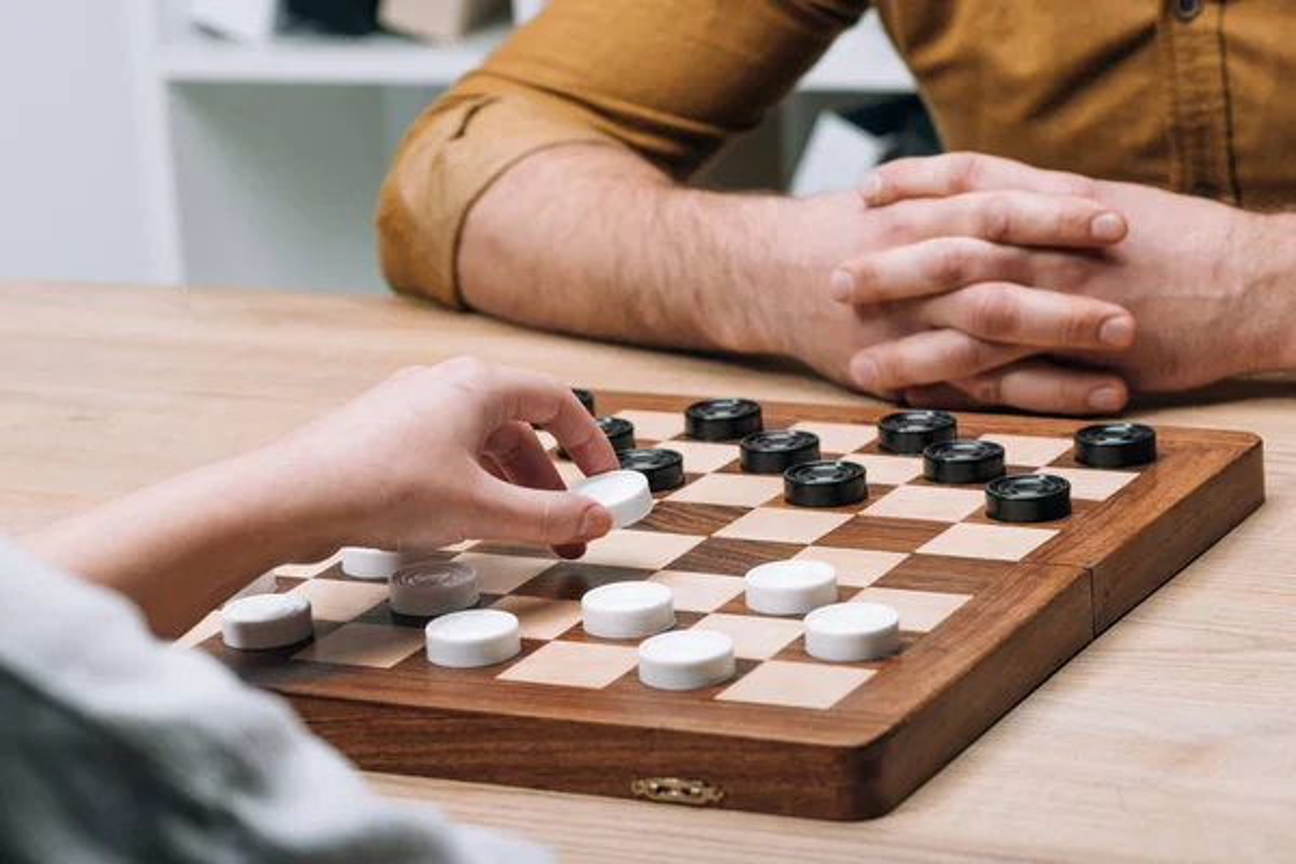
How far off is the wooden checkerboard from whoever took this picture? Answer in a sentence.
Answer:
The camera is 93.6 centimeters from the wooden checkerboard.
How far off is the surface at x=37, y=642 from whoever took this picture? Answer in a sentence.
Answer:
The camera is 66.7 centimeters from the surface at x=37, y=642.
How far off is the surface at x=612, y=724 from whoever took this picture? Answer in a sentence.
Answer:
The camera is 91.8 centimeters from the surface at x=612, y=724.
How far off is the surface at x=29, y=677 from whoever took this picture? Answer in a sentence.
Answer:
The camera is 66.5 centimeters from the surface at x=29, y=677.
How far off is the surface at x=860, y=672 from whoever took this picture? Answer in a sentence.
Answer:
The camera is 94.9 centimeters from the surface at x=860, y=672.
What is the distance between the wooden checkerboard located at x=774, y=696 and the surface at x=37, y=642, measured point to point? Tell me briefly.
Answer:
Around 32.6 centimeters.
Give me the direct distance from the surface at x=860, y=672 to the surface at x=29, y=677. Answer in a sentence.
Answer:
That's roughly 35.4 centimeters.
